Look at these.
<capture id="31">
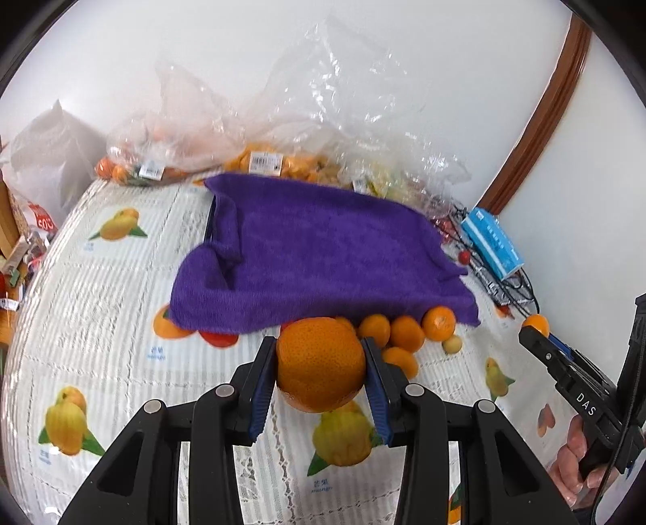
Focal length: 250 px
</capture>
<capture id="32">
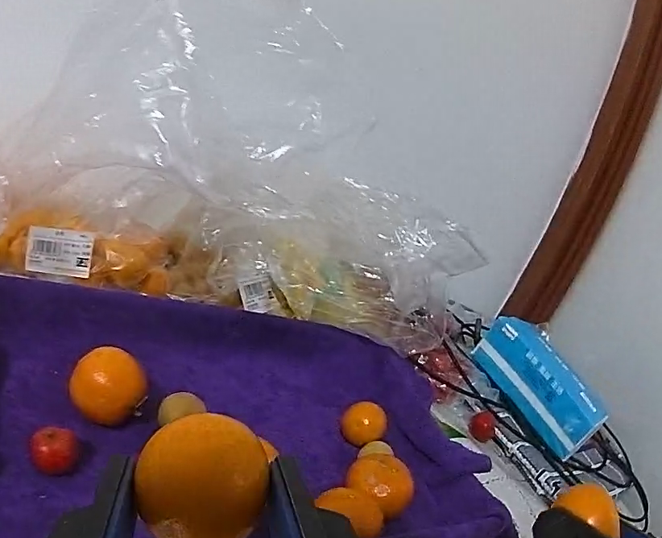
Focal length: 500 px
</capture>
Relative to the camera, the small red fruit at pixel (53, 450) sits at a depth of 19 cm.
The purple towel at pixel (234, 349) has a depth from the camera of 36 cm.
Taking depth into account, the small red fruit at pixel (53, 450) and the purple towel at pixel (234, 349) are 18 cm apart.
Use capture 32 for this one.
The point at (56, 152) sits 24 cm from the camera.
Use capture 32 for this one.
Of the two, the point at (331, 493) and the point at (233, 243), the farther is the point at (233, 243).
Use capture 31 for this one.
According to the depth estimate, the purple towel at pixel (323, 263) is 29 cm from the camera.
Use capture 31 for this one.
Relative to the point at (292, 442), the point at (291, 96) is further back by 6 cm.
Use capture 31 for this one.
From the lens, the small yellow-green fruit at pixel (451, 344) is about 26 cm away.
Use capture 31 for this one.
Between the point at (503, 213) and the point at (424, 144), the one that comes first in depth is the point at (424, 144).
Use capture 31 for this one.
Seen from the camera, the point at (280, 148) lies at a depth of 35 cm.
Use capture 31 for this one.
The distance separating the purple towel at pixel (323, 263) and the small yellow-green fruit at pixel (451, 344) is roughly 18 cm.
